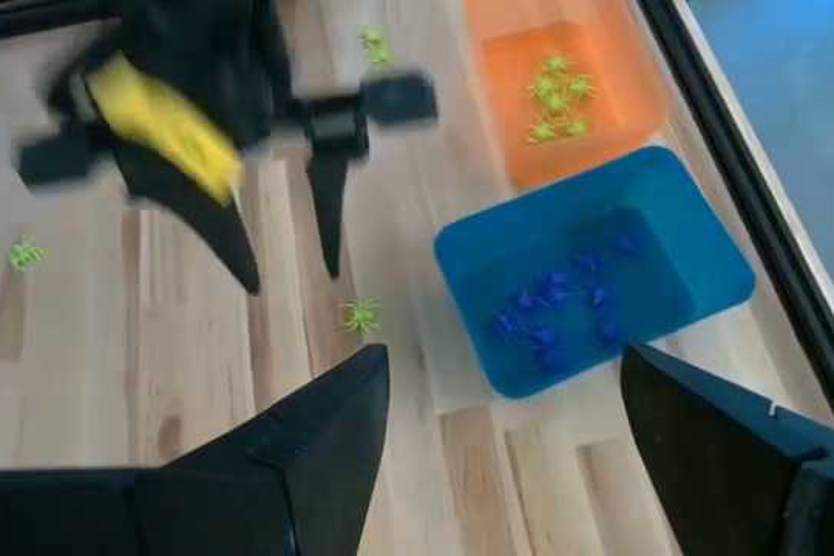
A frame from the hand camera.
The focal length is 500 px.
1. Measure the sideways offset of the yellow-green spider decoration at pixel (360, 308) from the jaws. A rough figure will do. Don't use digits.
left: nine centimetres
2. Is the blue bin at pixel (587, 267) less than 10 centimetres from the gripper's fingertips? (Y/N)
N
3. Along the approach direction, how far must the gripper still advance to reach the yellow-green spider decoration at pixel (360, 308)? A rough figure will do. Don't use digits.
twenty-seven centimetres
